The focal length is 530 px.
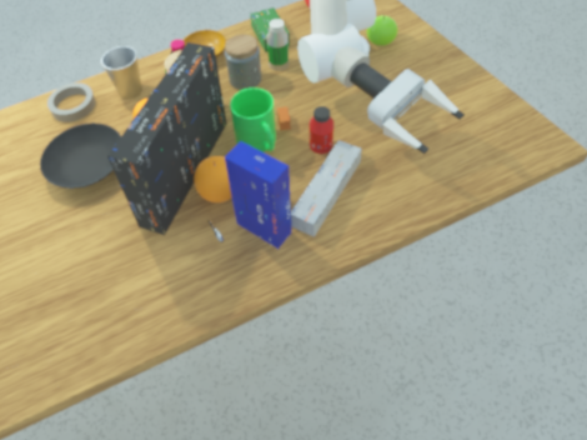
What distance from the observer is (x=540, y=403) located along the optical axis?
1639 mm

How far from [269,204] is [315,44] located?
35.0 cm

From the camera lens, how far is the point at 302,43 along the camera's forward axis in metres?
0.993

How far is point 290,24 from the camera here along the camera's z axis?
1252mm

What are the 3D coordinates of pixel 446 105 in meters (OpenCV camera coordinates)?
(0.260, -0.198, 0.931)

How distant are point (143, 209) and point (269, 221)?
0.705 feet

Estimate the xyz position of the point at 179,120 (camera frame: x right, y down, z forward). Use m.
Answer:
(-0.190, -0.165, 0.851)

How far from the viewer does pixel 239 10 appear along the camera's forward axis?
2.724m

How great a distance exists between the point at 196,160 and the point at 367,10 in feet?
1.503

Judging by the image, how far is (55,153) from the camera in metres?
1.013

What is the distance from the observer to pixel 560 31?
2.534 metres

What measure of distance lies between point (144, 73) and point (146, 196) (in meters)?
0.468

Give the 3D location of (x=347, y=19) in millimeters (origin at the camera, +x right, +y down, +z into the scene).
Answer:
(108, -400, 1037)

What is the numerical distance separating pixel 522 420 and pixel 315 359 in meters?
0.576

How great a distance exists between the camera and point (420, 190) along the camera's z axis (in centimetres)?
97.0

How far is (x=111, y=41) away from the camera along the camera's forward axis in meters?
2.612

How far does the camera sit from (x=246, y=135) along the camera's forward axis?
0.984 meters

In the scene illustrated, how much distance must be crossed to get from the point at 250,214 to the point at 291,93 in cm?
36.4
